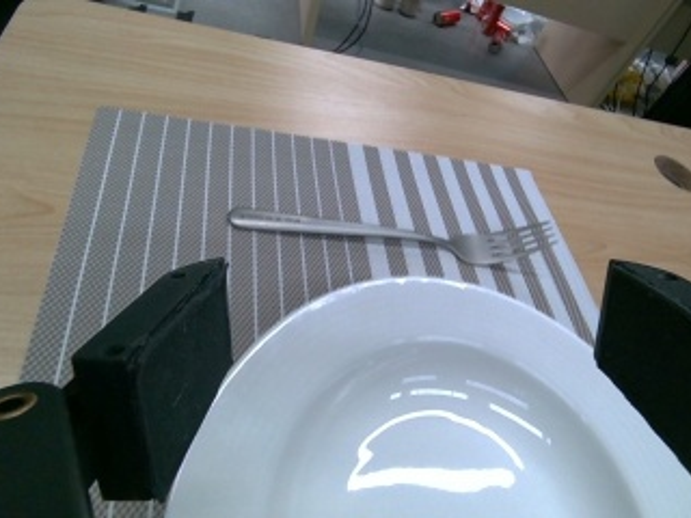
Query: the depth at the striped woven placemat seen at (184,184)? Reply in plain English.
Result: The striped woven placemat seen at (184,184) appears at a camera distance of 26.3 cm.
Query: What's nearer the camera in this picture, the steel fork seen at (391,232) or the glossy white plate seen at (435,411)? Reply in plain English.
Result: Between the steel fork seen at (391,232) and the glossy white plate seen at (435,411), the one more in the foreground is the glossy white plate.
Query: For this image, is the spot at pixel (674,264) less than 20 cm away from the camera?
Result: no
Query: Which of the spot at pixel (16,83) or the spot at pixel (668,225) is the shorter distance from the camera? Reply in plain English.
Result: Of the spot at pixel (16,83) and the spot at pixel (668,225), the lower depth value goes to the spot at pixel (16,83).
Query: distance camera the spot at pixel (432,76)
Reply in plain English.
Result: The distance from the camera to the spot at pixel (432,76) is 40.9 cm.
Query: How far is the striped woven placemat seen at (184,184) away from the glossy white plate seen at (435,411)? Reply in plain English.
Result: In the real scene, the striped woven placemat seen at (184,184) and the glossy white plate seen at (435,411) are separated by 17.7 cm, point to point.
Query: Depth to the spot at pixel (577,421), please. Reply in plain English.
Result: From where the picture was taken, the spot at pixel (577,421) is about 20.3 cm away.
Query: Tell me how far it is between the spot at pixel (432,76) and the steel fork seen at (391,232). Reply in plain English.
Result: The actual distance between the spot at pixel (432,76) and the steel fork seen at (391,232) is close to 20.4 cm.
